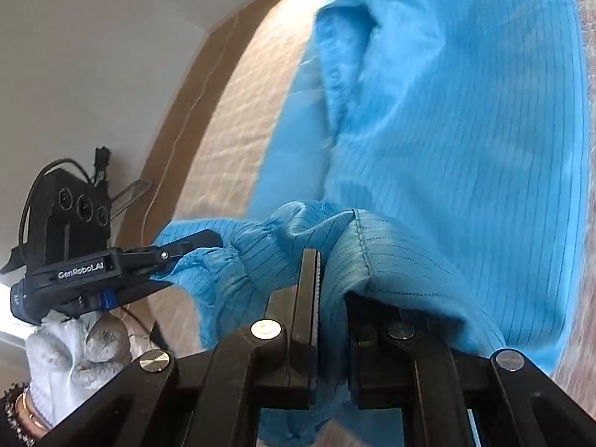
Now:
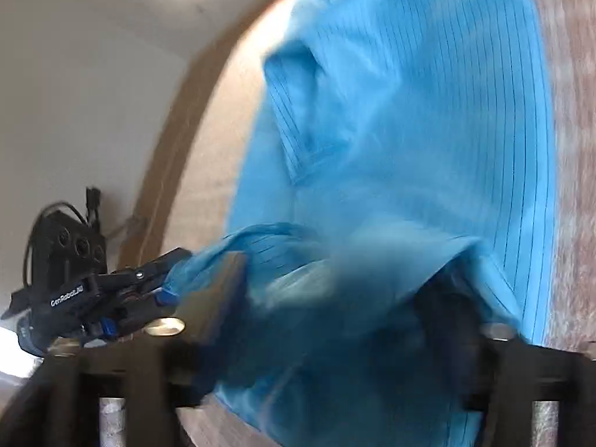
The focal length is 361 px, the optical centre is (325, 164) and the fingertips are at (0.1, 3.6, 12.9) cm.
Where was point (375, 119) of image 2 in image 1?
[421, 79]
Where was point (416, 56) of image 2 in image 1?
[463, 26]
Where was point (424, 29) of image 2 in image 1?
[471, 2]
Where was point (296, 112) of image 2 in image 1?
[343, 68]
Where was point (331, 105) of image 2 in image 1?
[381, 59]
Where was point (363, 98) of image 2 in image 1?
[411, 57]
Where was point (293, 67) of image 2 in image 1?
[343, 24]
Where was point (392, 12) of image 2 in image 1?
out of view
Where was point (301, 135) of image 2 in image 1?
[347, 89]
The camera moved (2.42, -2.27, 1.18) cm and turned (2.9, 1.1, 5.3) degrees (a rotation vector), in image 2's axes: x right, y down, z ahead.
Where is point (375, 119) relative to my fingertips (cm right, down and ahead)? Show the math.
Match in image 1: (421, 79)
Lens distortion: too large to triangulate
Depth by eye ≈ 22.6 cm
Right of the camera = (x − centre x) × depth ÷ focal length = (375 − 325) × 22.6 ÷ 361 = 3.1 cm
Down from the camera = (y − centre y) × depth ÷ focal length = (119 − 164) × 22.6 ÷ 361 = -2.8 cm
From the fingertips = (right, down, depth) − fingertips = (3.1, -2.8, 22.6) − (0.1, 3.6, 12.9) = (3.0, -6.4, 9.7) cm
Between the fingers? no
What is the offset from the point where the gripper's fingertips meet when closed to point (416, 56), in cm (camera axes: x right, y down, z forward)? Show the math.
Match in image 1: (463, 26)
Lens distortion: too large to triangulate
Depth by eye ≈ 21.5 cm
Right of the camera ≈ 5.7 cm
Down from the camera ≈ -6.8 cm
From the fingertips = (right, down, depth) − fingertips = (5.7, -6.8, 21.5) − (0.1, 3.6, 12.9) = (5.6, -10.4, 8.6) cm
Between the fingers? no
